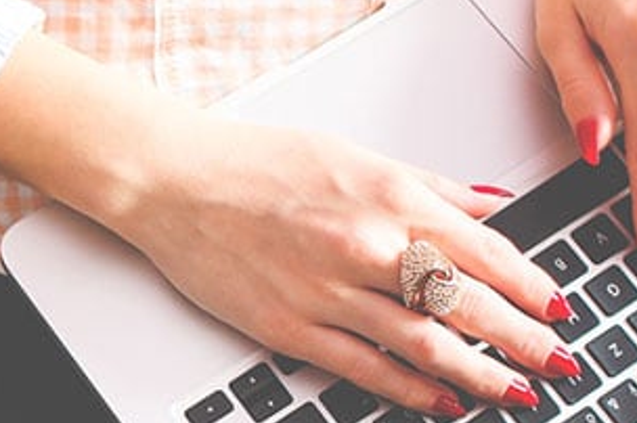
From the camera, how far is the black key at (560,202)? A rough figure will do. Say it as you would aloud.

eighty-four centimetres

